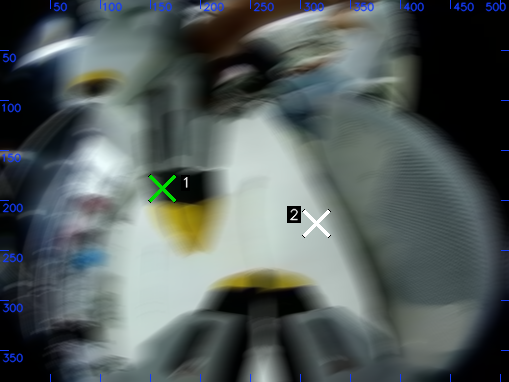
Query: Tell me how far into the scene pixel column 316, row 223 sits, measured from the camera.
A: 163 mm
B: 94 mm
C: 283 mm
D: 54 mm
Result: C: 283 mm
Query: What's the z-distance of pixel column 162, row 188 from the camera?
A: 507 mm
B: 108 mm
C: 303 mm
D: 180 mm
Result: B: 108 mm
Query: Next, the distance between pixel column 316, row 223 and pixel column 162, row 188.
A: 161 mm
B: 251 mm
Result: B: 251 mm
